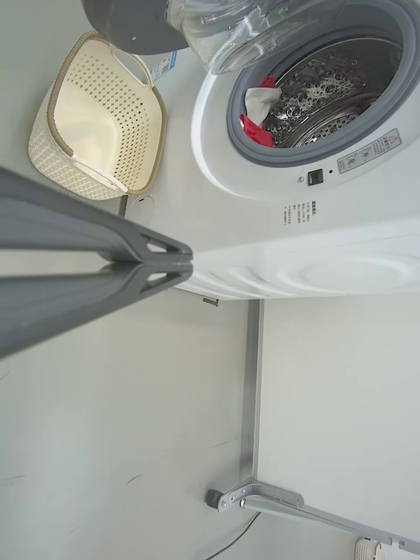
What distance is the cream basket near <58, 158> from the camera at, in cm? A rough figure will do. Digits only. 46
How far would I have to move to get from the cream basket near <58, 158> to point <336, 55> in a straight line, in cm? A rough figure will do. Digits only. 58
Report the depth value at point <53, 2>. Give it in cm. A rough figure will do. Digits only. 55
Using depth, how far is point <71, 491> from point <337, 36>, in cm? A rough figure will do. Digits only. 101
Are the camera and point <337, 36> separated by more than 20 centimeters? Yep
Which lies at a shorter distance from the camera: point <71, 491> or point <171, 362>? point <71, 491>
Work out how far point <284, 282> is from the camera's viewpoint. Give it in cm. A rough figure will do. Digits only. 67
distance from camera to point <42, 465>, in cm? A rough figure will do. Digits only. 51
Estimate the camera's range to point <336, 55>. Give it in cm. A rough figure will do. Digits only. 54
